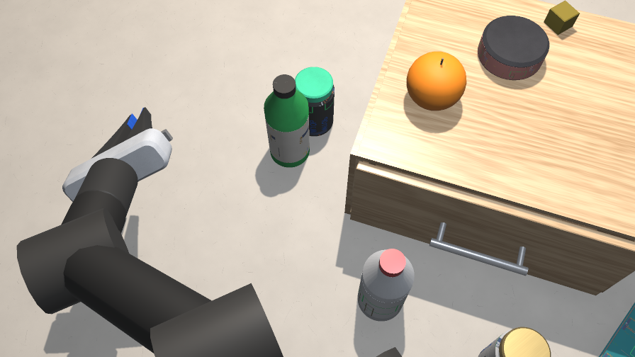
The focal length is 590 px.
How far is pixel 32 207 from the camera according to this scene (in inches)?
34.52

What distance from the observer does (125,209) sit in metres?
0.58

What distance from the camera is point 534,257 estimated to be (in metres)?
0.77

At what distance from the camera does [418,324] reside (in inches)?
31.35

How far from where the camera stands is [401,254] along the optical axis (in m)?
0.68

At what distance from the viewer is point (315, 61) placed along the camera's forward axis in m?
1.00

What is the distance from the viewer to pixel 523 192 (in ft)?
2.27

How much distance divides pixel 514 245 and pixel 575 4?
0.54 metres

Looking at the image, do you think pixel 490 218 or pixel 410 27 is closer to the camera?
pixel 490 218

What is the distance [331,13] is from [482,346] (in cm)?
61.3

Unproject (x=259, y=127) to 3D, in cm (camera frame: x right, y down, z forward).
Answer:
(-9.3, -8.2, 94.1)

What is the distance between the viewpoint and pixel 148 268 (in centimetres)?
46.1

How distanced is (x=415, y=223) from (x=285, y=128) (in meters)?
0.22

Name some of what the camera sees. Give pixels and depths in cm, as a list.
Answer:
- bottle [287,122]: 79.8 cm
- can [513,47]: 74.6 cm
- block [561,17]: 77.9 cm
- jar [317,98]: 83.9 cm

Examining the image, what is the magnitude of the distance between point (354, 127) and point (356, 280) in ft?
0.83

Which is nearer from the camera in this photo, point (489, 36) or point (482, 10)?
point (489, 36)

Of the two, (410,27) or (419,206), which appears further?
(410,27)

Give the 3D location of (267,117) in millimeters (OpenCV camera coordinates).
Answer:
(-68, -84, 806)
